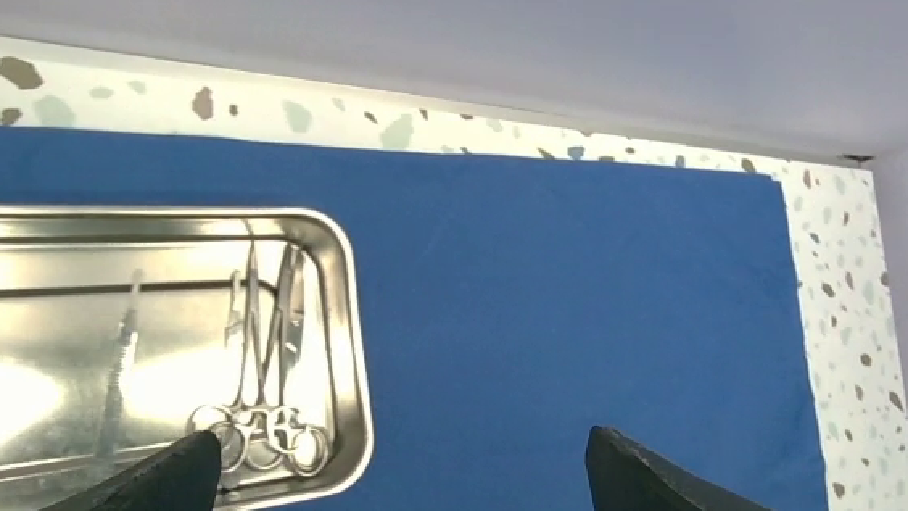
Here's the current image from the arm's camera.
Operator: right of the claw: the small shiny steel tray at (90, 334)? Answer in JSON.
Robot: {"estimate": false}
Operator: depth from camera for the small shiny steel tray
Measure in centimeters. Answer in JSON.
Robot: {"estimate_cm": 34}
